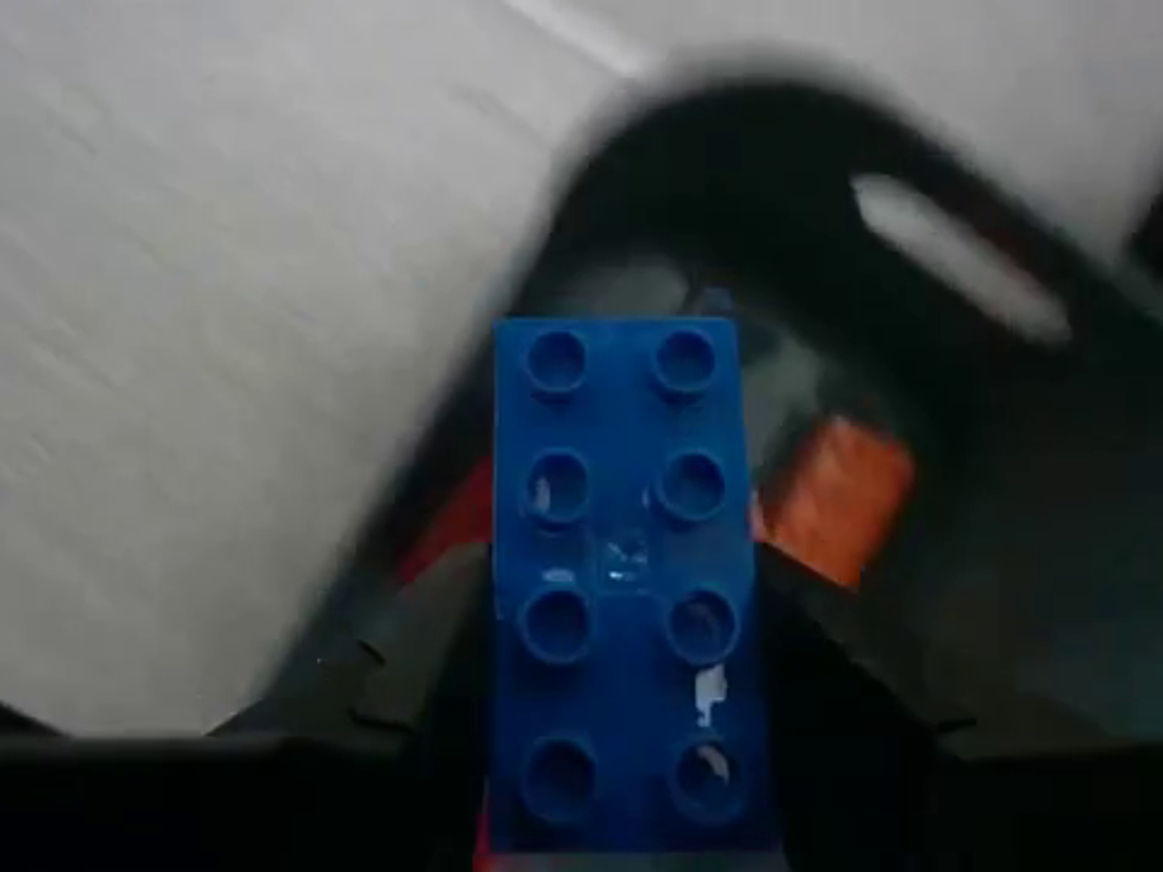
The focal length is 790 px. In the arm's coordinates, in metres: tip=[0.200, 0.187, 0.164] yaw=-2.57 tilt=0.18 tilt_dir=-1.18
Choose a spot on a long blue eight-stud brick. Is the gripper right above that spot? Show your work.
Long blue eight-stud brick: at (619, 582)
Going straight down, the gripper lands at: (625, 574)
Offset right in the picture ~ -0.003 m
Offset up in the picture ~ 0.004 m
Picture right, in the arm's axes = (cos(yaw), sin(yaw)) = (cos(-2.57), sin(-2.57)) = (-0.841, -0.541)
Picture up, in the arm's axes = (-sin(yaw), cos(yaw)) = (0.541, -0.841)
Move = offset right * picture right + offset up * picture up = -0.003 * (-0.841, -0.541) + 0.004 * (0.541, -0.841) = (0.005, -0.002) m
Target = tip + move = (0.200, 0.187) + (0.005, -0.002) = (0.205, 0.185) m
Length of the move = sqrt(0.005**2 + (-0.002)**2) = 0.005 m
Lined up (within 0.02 m)? 0.005 < 0.02, so yes
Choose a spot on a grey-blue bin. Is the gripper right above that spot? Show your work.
Grey-blue bin: at (1132, 483)
Going straight down, the gripper lands at: (625, 574)
Offset right in the picture ~ 0.151 m
Offset up in the picture ~ -0.011 m (measured parallel to the ground, though from here the point appears above the landing spot)
Picture right, in the arm's axes = (cos(yaw), sin(yaw)) = (cos(-2.57), sin(-2.57)) = (-0.841, -0.541)
Picture up, in the arm's axes = (-sin(yaw), cos(yaw)) = (0.541, -0.841)
Move = offset right * picture right + offset up * picture up = 0.151 * (-0.841, -0.541) + (-0.011) * (0.541, -0.841) = (-0.133, -0.072) m
Target = tip + move = (0.200, 0.187) + (-0.133, -0.072) = (0.067, 0.115) m
Length of the move = sqrt((-0.133)**2 + (-0.072)**2) = 0.151 m
Lined up (within 0.02 m)? 0.151 >= 0.02, so no
